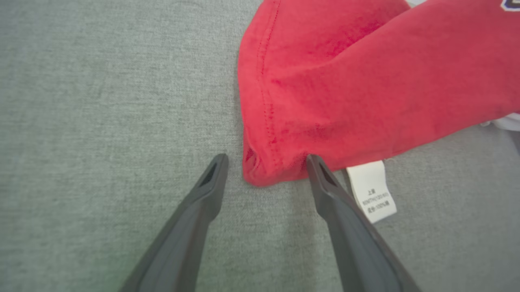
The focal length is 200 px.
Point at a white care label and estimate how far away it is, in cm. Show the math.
Location: (372, 190)
Edge pixels: (363, 164), (379, 220)
Size in the image = sqrt((379 - 363)^2 + (220 - 164)^2) = 58 px
Real size ≈ 3.0 cm
Distance from the camera = focal length * real size / size in the image = 200 * 3.0 / 58 = 10.3 cm
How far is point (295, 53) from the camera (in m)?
0.132
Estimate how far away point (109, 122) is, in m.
0.092
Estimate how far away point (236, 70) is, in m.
0.124
